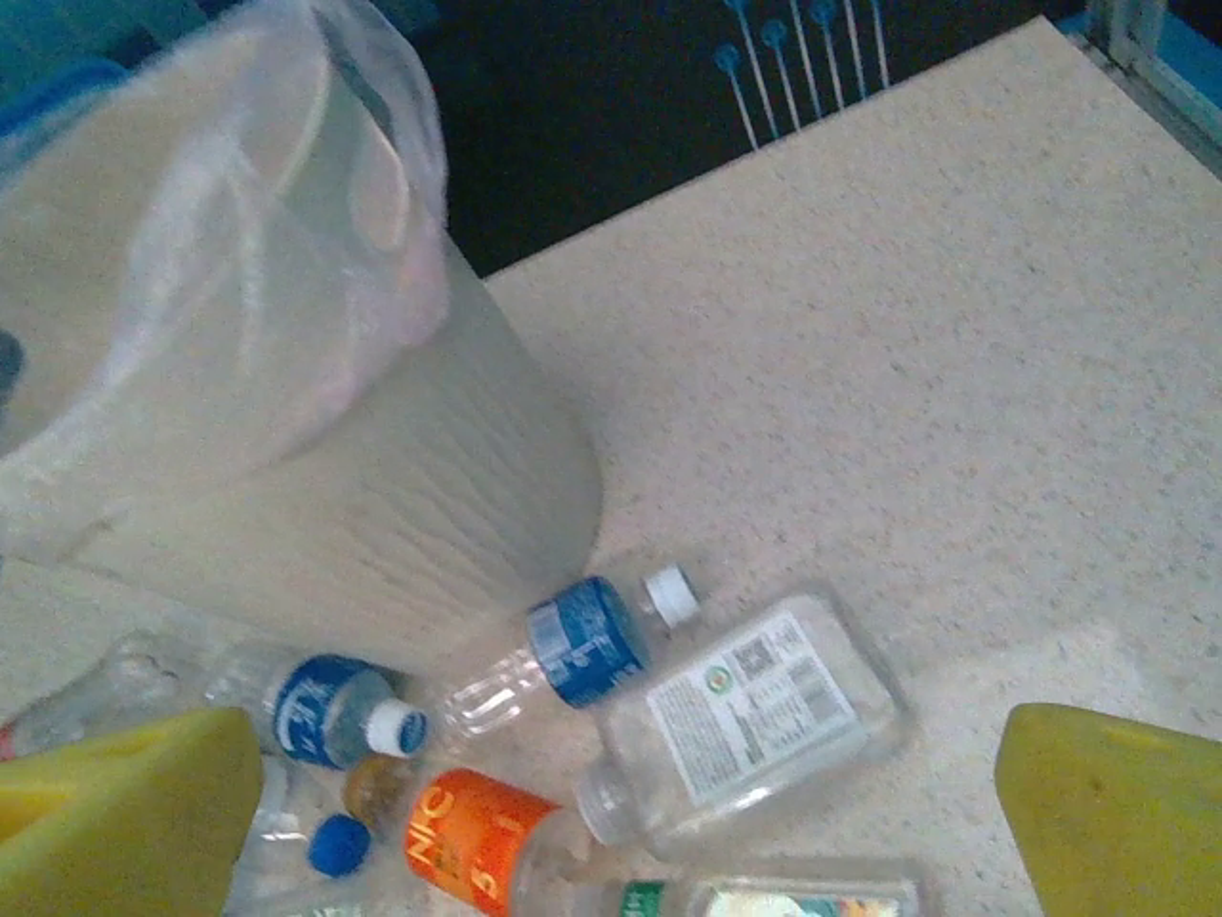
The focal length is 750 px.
How much jaw opening does the white-labelled bottle at (787, 702) require?

75 millimeters

How long is the white-labelled bottle at (787, 702) please?

160 millimeters

The white-labelled bottle at (787, 702) — depth?

344 millimeters

What's the camera depth reading for the orange NFC bottle at (489, 841)?

352 millimeters

